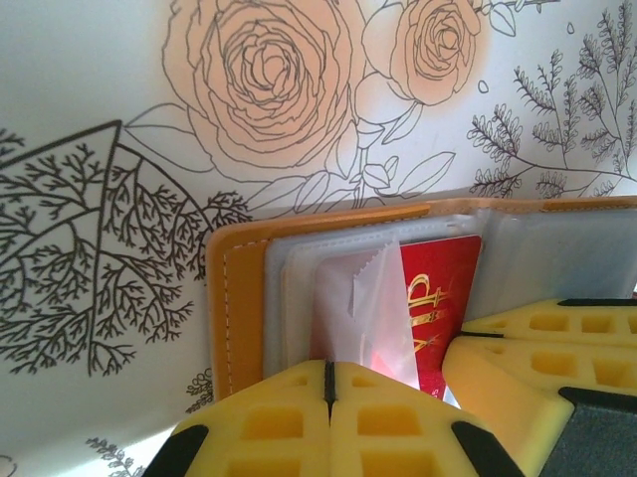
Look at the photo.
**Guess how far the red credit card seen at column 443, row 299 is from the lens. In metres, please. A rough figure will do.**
About 0.11 m.

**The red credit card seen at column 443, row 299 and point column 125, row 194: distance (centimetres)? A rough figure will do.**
About 9 cm.

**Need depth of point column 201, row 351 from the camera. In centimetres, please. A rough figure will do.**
About 8 cm.

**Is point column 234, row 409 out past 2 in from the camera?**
Yes.

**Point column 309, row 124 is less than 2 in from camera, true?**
No.

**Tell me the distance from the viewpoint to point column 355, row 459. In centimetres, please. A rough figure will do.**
About 5 cm.

